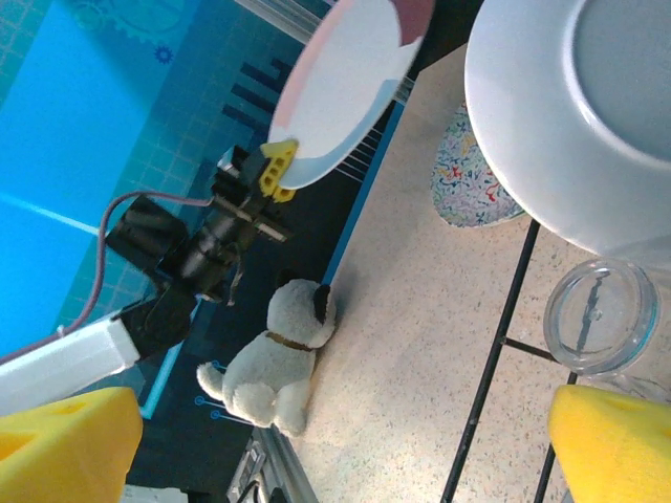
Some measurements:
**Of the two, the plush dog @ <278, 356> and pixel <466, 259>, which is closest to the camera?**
pixel <466, 259>

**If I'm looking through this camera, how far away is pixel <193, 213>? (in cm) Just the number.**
74.9

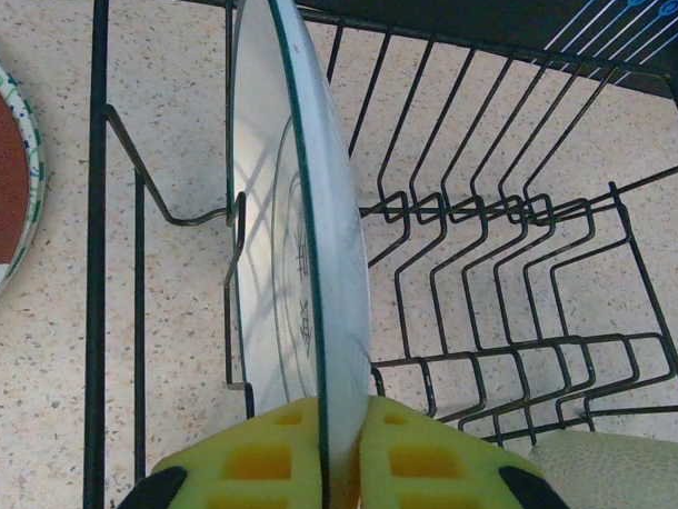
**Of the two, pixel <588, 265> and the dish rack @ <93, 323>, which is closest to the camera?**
dish rack @ <93, 323>

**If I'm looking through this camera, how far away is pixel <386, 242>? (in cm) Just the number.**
30.3

